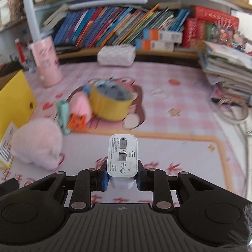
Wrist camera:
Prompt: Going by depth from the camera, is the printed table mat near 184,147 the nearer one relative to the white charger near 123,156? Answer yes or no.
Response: No

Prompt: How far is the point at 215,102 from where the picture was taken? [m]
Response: Maybe 0.308m.

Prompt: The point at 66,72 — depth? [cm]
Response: That's 48.1cm.

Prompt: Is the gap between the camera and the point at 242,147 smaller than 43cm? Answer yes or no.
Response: Yes

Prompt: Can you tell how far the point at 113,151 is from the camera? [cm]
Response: That's 11.9cm.

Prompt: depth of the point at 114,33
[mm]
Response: Approximately 511mm.

